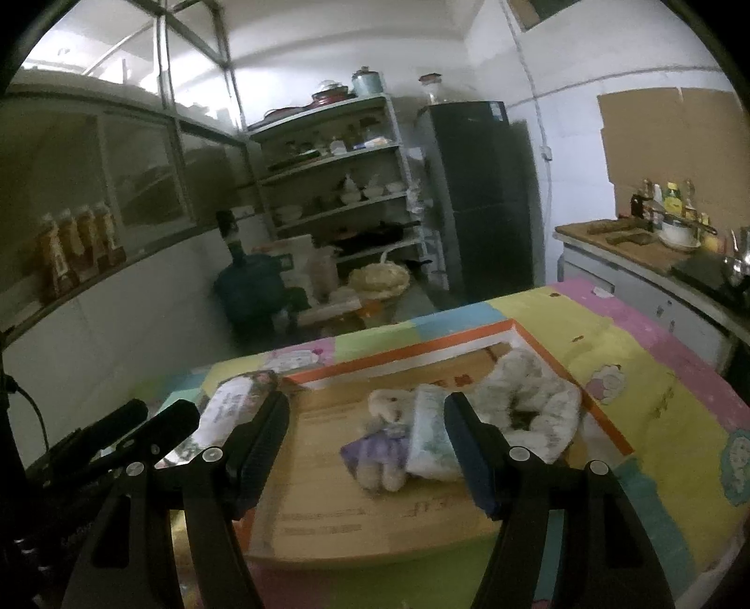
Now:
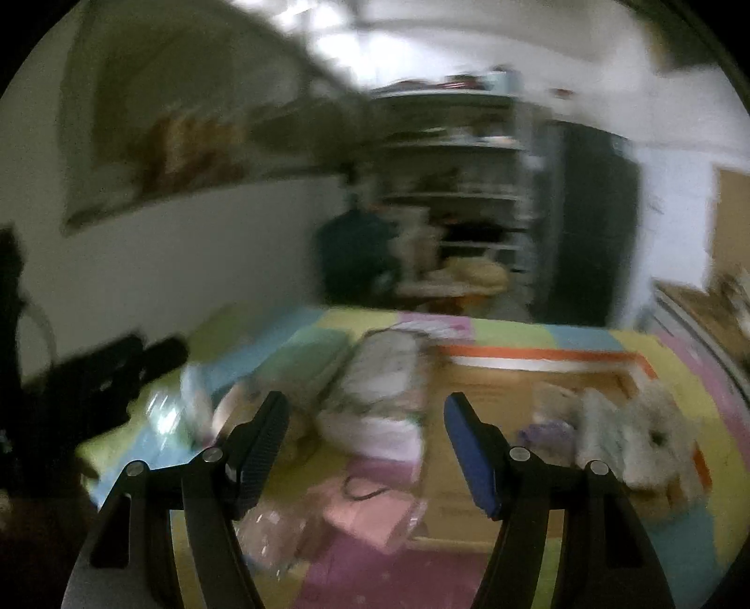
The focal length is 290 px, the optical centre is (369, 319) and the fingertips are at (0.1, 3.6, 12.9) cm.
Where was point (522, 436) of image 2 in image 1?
[343, 453]
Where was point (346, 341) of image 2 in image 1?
[205, 396]
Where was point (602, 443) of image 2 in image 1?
[432, 446]
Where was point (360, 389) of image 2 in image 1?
[199, 439]
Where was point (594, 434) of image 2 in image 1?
[420, 437]
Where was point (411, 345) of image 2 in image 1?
[248, 386]
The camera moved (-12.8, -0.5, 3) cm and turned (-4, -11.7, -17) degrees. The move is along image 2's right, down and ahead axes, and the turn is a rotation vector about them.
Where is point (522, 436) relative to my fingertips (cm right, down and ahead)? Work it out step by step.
In image 1: (343, 453)
Lens distortion: too large to triangulate
Depth ≈ 20.0 cm
Right of the camera ≈ 12.6 cm
Down from the camera ≈ 9.6 cm
From the fingertips = (right, down, depth) - fingertips = (12.6, 9.6, 20.0) - (0.1, 3.6, 12.9) = (12.5, 6.0, 7.1) cm
Would closing now pinch that exact spot? no
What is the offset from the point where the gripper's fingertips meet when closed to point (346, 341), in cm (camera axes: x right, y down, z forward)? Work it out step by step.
In image 1: (205, 396)
Lens distortion: too large to triangulate
Depth ≈ 29.3 cm
Right of the camera = (x - centre x) · depth / focal length = (346 - 369) · 29.3 / 290 = -2.3 cm
Down from the camera = (y - centre y) · depth / focal length = (341 - 319) · 29.3 / 290 = 2.2 cm
From the fingertips = (right, down, depth) - fingertips = (-2.3, 2.2, 29.3) - (0.1, 3.6, 12.9) = (-2.4, -1.4, 16.4) cm
Would closing now pinch that exact spot? no
